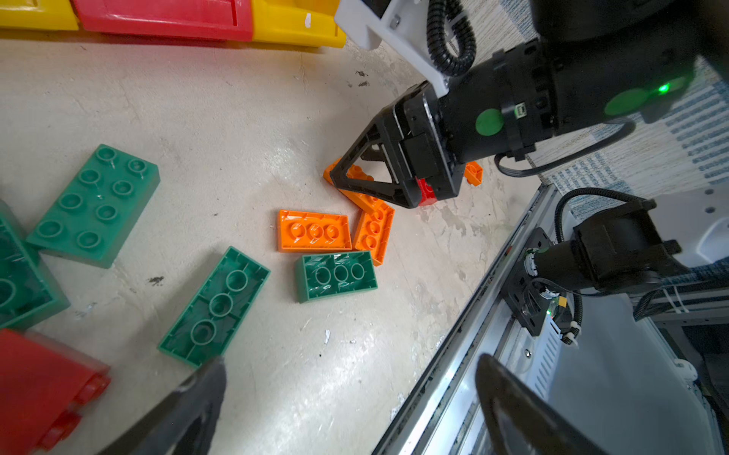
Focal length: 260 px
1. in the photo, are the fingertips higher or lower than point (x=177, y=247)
In the photo, the fingertips appear lower than point (x=177, y=247).
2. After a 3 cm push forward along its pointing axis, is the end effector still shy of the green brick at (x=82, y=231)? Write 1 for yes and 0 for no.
1
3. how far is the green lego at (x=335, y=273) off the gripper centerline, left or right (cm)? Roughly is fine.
Maybe 1 cm to the left.
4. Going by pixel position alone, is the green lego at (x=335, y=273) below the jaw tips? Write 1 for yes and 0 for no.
0.
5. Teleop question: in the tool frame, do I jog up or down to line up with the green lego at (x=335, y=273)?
You'd move down.
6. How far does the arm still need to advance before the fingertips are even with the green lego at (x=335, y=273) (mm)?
Approx. 112 mm.
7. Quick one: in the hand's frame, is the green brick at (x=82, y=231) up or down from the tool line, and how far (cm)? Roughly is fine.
Move the gripper 2 cm up.
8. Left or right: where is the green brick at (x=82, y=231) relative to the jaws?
My answer: left.
